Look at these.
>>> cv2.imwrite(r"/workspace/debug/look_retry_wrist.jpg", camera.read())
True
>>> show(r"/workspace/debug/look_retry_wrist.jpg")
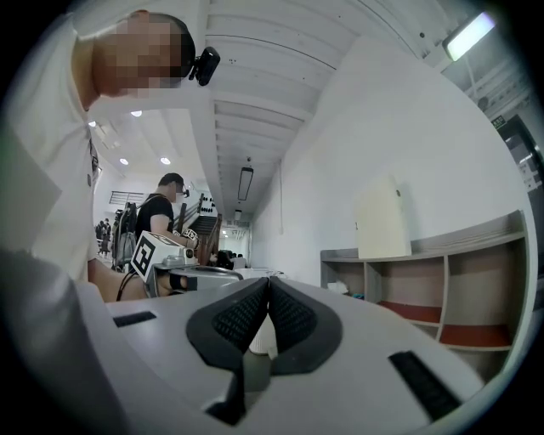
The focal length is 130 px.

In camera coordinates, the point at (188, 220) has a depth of 16 ft.
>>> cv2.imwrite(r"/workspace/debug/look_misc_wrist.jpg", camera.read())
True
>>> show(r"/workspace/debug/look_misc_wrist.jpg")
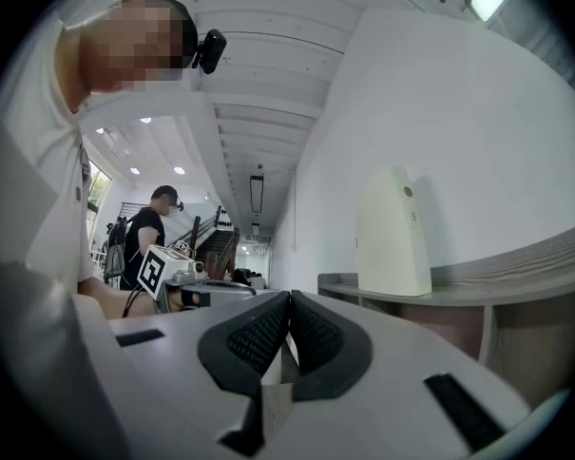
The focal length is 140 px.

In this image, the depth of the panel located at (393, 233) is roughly 1 ft.
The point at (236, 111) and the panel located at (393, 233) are 6 ft apart.
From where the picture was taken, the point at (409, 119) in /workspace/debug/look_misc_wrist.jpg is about 1 ft away.
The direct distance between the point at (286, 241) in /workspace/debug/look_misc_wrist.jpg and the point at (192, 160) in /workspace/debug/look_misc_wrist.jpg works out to 20 ft.
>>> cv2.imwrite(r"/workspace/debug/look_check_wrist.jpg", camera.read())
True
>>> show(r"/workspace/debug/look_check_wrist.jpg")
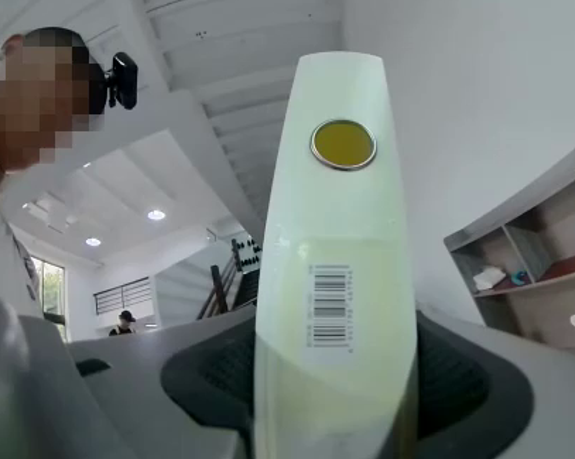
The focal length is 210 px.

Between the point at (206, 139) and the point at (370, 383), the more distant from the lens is the point at (206, 139).
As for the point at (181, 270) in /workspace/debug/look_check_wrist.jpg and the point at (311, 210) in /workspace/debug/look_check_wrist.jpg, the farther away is the point at (181, 270) in /workspace/debug/look_check_wrist.jpg.
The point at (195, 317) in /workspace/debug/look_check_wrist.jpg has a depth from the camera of 12 ft.
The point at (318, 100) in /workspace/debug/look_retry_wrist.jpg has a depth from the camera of 4 ft.
